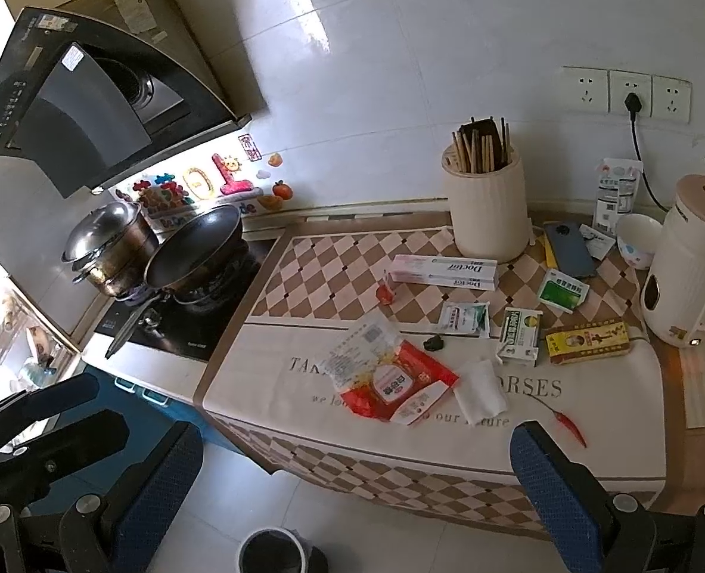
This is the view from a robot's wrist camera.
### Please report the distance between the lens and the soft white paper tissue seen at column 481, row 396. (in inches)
19.3 in

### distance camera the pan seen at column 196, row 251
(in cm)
93.6 cm

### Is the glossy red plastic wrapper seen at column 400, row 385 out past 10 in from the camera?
yes

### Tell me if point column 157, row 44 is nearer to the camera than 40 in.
yes

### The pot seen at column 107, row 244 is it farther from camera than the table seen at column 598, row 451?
yes

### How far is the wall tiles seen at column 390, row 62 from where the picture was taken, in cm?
59.4 cm

